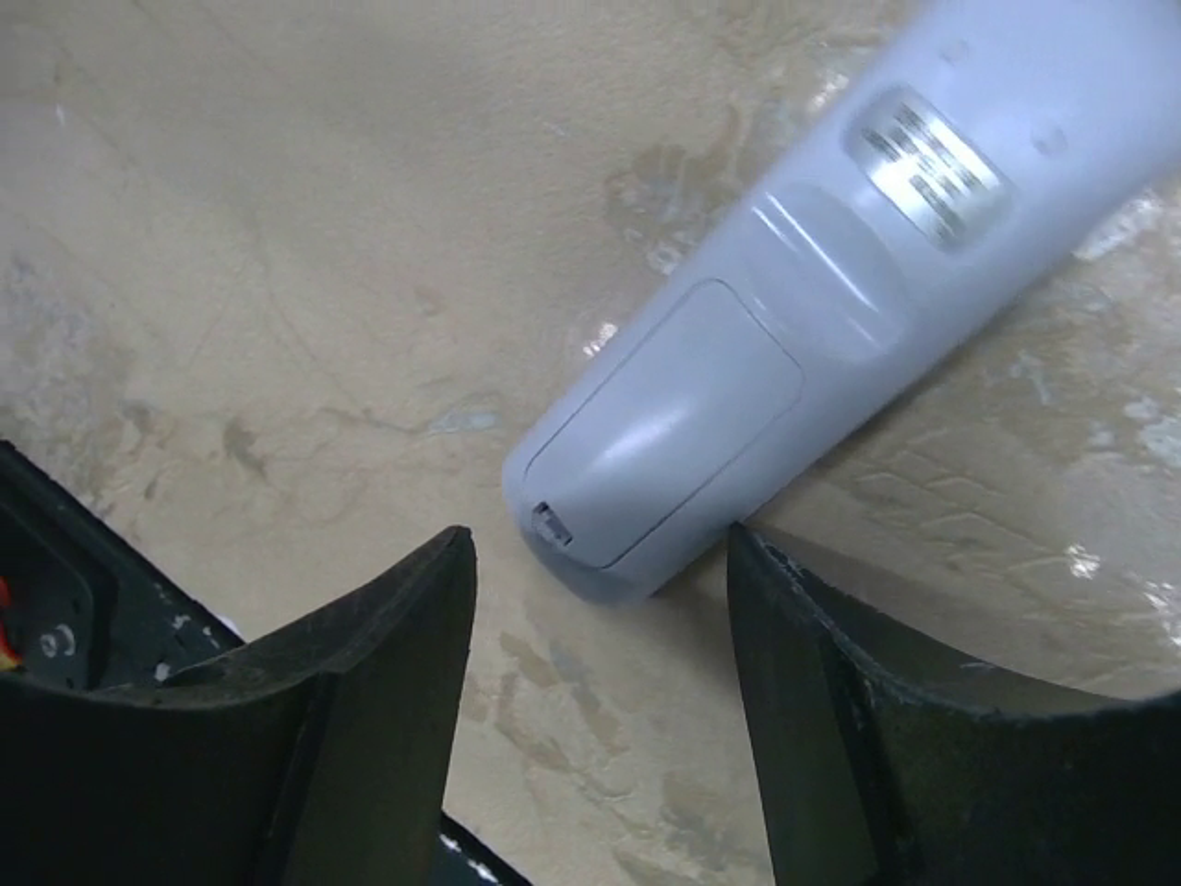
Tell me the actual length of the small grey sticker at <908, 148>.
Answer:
Approx. 25 millimeters
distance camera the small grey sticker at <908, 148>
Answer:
Approx. 108 millimeters
